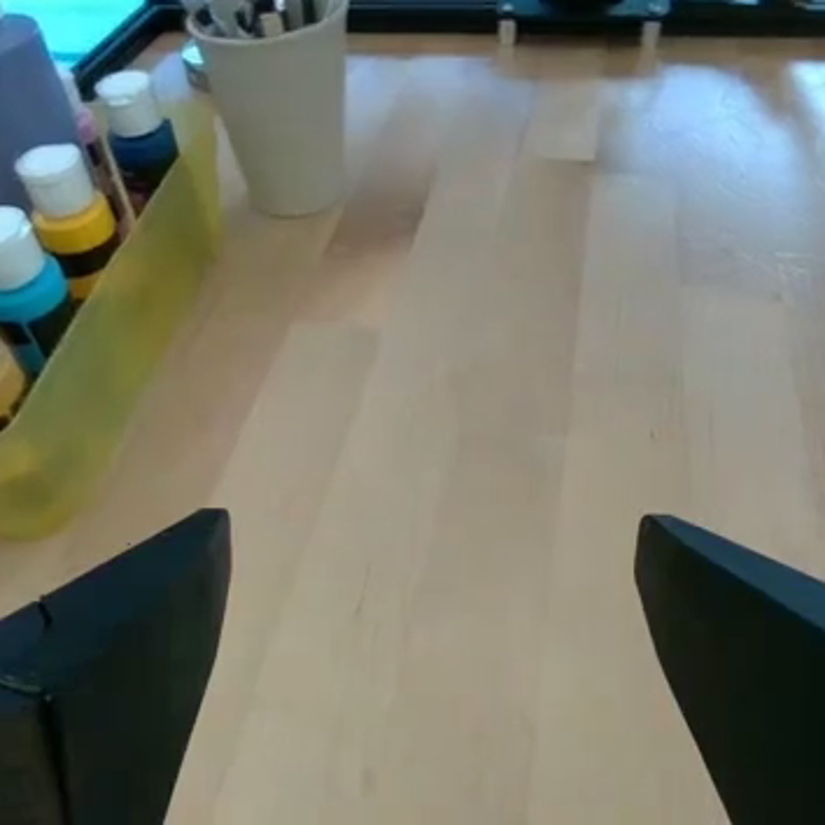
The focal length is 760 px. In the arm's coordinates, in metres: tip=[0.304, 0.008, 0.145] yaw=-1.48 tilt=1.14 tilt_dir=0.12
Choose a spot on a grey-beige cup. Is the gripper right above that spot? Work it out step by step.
Grey-beige cup: at (273, 75)
Going straight down, the gripper lands: below the image
Gap right in the image ≈ -0.059 m
Gap up in the image ≈ 0.324 m
Image right, in the arm's axes = (cos(yaw), sin(yaw)) = (cos(-1.48), sin(-1.48)) = (0.091, -0.996)
Image up, in the arm's axes = (-sin(yaw), cos(yaw)) = (0.996, 0.091)
Move = gap right · image right + gap up · image up = -0.059 · (0.091, -0.996) + 0.324 · (0.996, 0.091) = (0.317, 0.088) m
New position = tip + move = (0.304, 0.008) + (0.317, 0.088) = (0.621, 0.096) m
Distance to move = √(0.317² + 0.088²) = 0.329 m
Lined up (within 0.02 m)? 0.329 ≥ 0.02, so no
